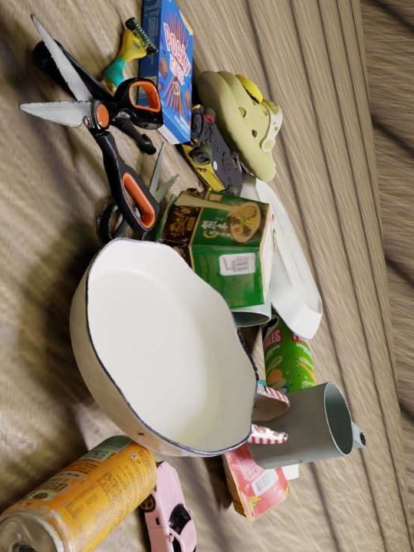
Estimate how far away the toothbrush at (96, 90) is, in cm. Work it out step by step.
Opposite edges: (31, 53), (156, 149)
True size across the line of sight ≈ 14.5 cm
Size in pixels = √((156 − 31)² + (149 − 53)²) = 158 px
Focal length ≈ 700 px
Distance from the camera = focal length × true size ÷ size in pixels = 700 × 14.5 ÷ 158 = 64.2 cm
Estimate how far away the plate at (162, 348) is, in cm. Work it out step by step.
Opposite edges: (161, 243), (161, 454)
True size across the line of sight ≈ 18.2 cm
Size in pixels = 454 − 243 = 211 px
Distance from the camera = focal length × true size ÷ size in pixels = 700 × 18.2 ÷ 211 = 60.4 cm
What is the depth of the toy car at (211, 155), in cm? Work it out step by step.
Opposite edges: (191, 109), (239, 194)
True size across the line of sight ≈ 12.2 cm
Size in pixels = √((239 − 191)² + (194 − 109)²) = 98 px
Distance from the camera = focal length × true size ÷ size in pixels = 700 × 12.2 ÷ 98 = 87.1 cm
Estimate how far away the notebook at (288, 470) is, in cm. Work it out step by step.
Opposite edges: (272, 388), (296, 479)
True size across the line of sight ≈ 14.2 cm
Size in pixels = √((296 − 272)² + (479 − 388)²) = 94 px
Distance from the camera = focal length × true size ÷ size in pixels = 700 × 14.2 ÷ 94 = 105.7 cm
